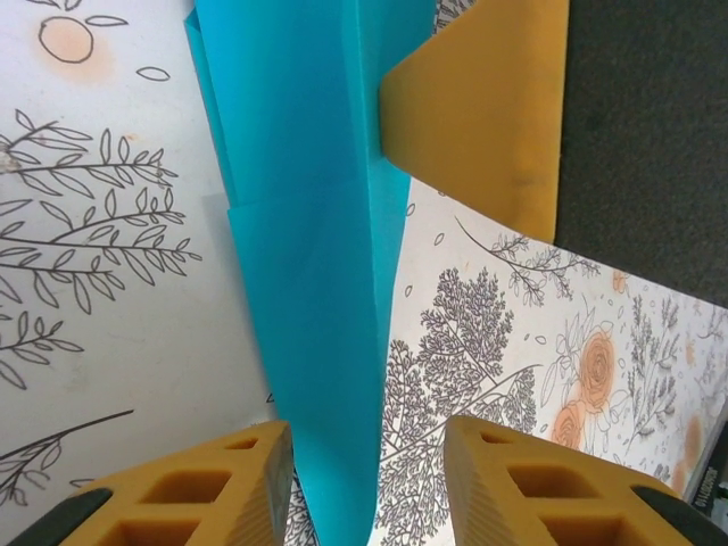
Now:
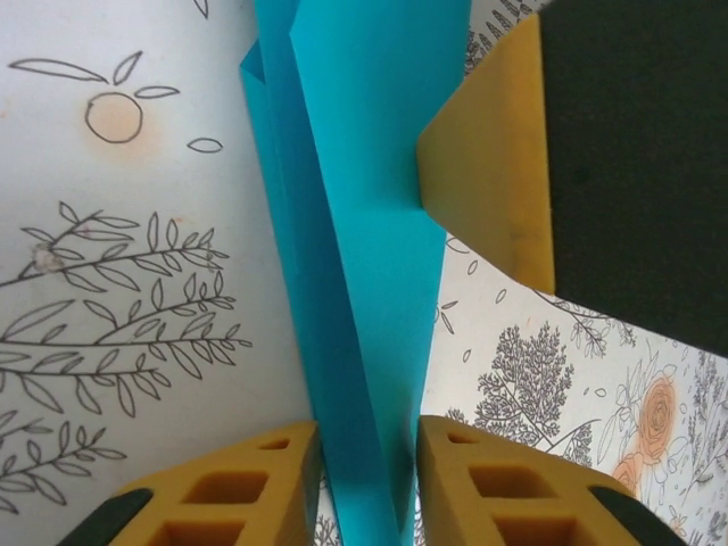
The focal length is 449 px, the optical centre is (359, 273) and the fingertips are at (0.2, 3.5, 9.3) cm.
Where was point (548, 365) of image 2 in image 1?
[489, 309]
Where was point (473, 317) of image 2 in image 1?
[413, 256]
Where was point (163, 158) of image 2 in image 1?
[113, 81]
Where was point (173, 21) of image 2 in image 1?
out of view
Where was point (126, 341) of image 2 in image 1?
[81, 243]
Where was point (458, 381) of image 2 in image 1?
[402, 314]
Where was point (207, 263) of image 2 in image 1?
[157, 179]
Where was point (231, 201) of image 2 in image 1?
[178, 126]
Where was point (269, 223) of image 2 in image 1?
[213, 151]
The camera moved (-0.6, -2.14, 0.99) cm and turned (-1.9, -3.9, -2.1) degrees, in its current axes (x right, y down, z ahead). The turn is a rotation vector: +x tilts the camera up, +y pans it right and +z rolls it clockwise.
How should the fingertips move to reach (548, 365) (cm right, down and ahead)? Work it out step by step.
In image 1: (489, 309)
Lens distortion: small
With the camera's turn undone = (489, 309) rotated by (1.9, 3.9, 2.1) degrees = (521, 300)
Parallax in y = 300 − 365 = -65 px
Pixels from centre = 300 − 273 = 27 px
Depth = (focal length × move down − pixels from centre × move ahead) ÷ parallax = (449 × (-2.14) − 27 × 0.99) ÷ (-65) = (-960.86 − 26.73) ÷ (-65) = -987.59 ÷ (-65) = 15.2 cm
Right of the camera = (x − centre x) × depth ÷ focal length = (548 − 359) × 15.2 ÷ 449 = 6.4 cm
Down from the camera = (y − centre y) × depth ÷ focal length = (365 − 273) × 15.2 ÷ 449 = 3.1 cm
From the fingertips = (right, down, depth) − fingertips = (6.4, 3.1, 15.2) − (0.2, 3.5, 9.3) = (6.2, -0.4, 5.9) cm
Would closing now pinch that exact spot? no
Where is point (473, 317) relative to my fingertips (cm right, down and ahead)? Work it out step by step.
In image 1: (413, 256)
Lens distortion: small
With the camera's turn undone = (413, 256) rotated by (1.9, 3.9, 2.1) degrees = (445, 243)
Parallax in y = 243 − 317 = -74 px
Pixels from centre = 243 − 273 = -30 px
Depth = (focal length × move down − pixels from centre × move ahead) ÷ parallax = (449 × (-2.14) − (-30) × 0.99) ÷ (-74) = (-960.86 − (-29.7)) ÷ (-74) = -931.16 ÷ (-74) = 12.6 cm
Right of the camera = (x − centre x) × depth ÷ focal length = (473 − 359) × 12.6 ÷ 449 = 3.2 cm
Down from the camera = (y − centre y) × depth ÷ focal length = (317 − 273) × 12.6 ÷ 449 = 1.2 cm
From the fingertips = (right, down, depth) − fingertips = (3.2, 1.2, 12.6) − (0.2, 3.5, 9.3) = (3.0, -2.3, 3.3) cm
Would closing now pinch that exact spot? no
